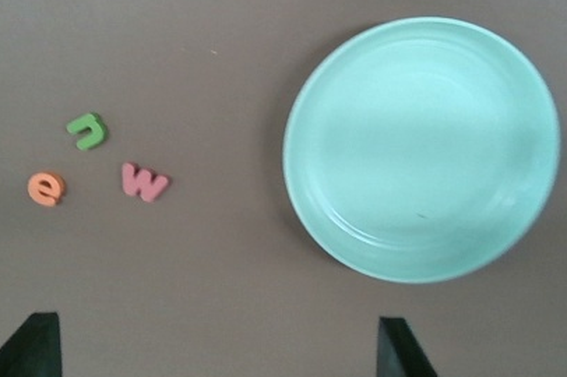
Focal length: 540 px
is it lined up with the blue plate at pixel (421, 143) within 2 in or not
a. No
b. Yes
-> a
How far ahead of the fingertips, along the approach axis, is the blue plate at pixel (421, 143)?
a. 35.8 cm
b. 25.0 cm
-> b
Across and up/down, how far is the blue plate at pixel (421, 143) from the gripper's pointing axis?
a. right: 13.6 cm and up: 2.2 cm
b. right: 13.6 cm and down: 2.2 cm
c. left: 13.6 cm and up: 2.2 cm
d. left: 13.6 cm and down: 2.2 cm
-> a
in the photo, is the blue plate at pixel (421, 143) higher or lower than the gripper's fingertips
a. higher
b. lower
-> a
